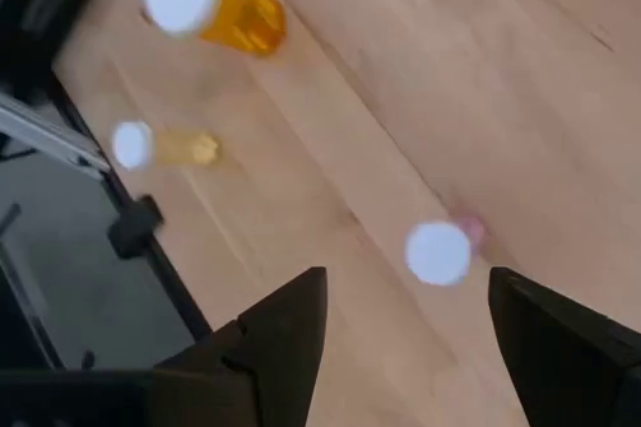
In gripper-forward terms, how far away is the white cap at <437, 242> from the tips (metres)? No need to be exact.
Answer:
0.06m
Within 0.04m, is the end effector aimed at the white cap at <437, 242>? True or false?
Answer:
true
